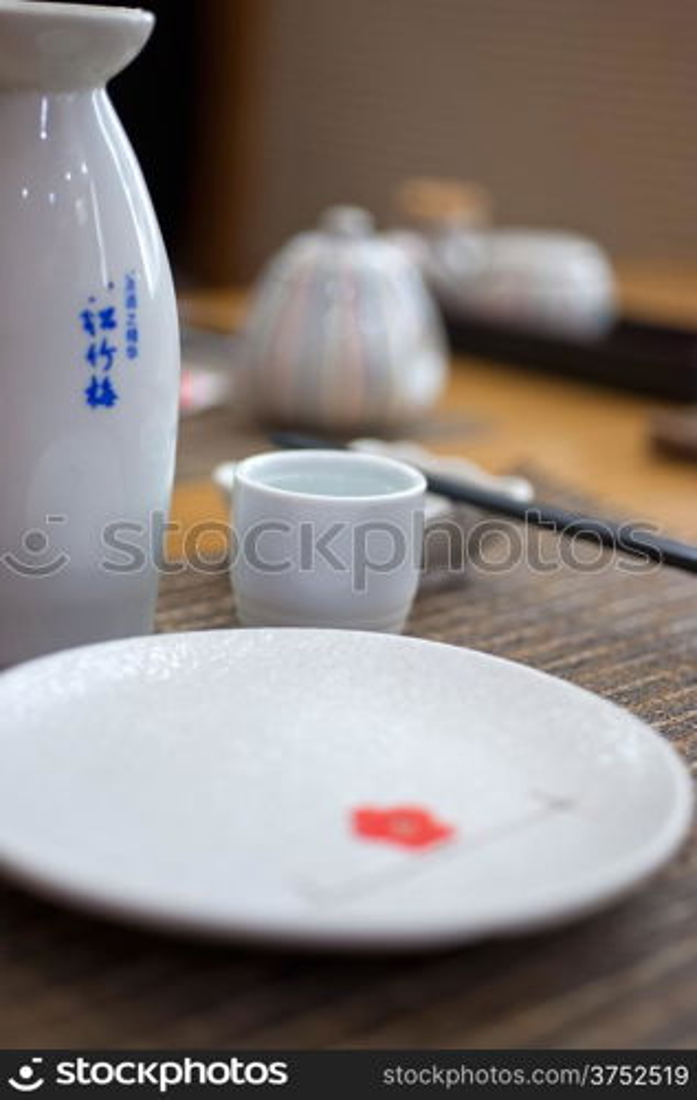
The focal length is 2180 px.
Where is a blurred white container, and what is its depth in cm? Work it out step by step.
Pixel: (344, 331)
Opposite edges: (335, 207), (348, 427)
Size in the image = √((348 - 335)² + (427 - 207)²) = 220 px
Physical size ≈ 8.7 cm
Depth = focal length × physical size / size in the image = 2180 × 8.7 / 220 = 86.2 cm
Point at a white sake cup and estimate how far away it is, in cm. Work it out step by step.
Pixel: (326, 540)
Opposite edges: (234, 544), (421, 535)
Size in the image = √((421 - 234)² + (544 - 535)²) = 187 px
Physical size ≈ 4.9 cm
Depth = focal length × physical size / size in the image = 2180 × 4.9 / 187 = 57.1 cm
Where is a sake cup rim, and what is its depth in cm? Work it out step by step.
Pixel: (341, 460)
Opposite edges: (236, 469), (425, 480)
Size in the image = √((425 - 236)² + (480 - 469)²) = 189 px
Physical size ≈ 5.1 cm
Depth = focal length × physical size / size in the image = 2180 × 5.1 / 189 = 58.8 cm
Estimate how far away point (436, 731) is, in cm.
49.2
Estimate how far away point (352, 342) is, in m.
0.86
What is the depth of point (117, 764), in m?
0.47
